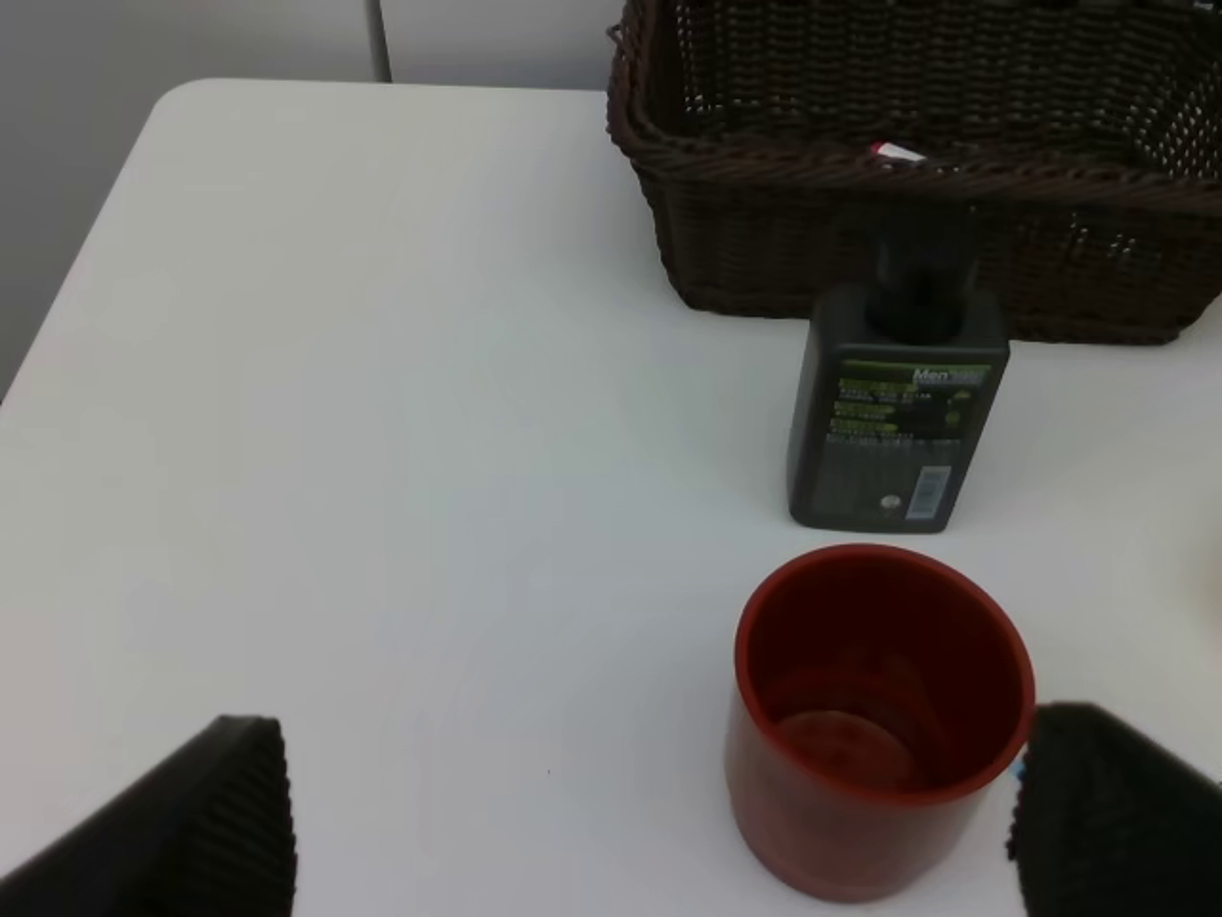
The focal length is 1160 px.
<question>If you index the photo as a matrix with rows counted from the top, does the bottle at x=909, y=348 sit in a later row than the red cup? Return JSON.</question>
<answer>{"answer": "no"}</answer>
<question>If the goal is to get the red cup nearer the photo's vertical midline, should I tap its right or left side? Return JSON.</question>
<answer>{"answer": "right"}</answer>
